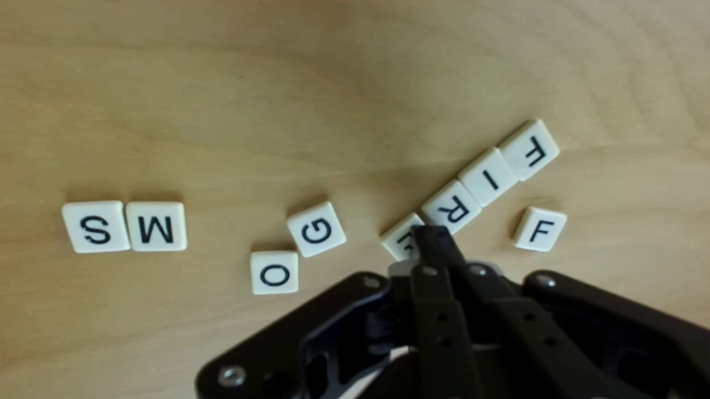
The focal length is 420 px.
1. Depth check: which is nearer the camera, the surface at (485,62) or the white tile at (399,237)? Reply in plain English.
The surface at (485,62) is nearer the lens.
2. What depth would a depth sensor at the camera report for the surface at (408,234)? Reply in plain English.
About 17 centimeters from the camera.
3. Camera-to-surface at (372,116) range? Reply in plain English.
Somewhere near 15 centimeters.
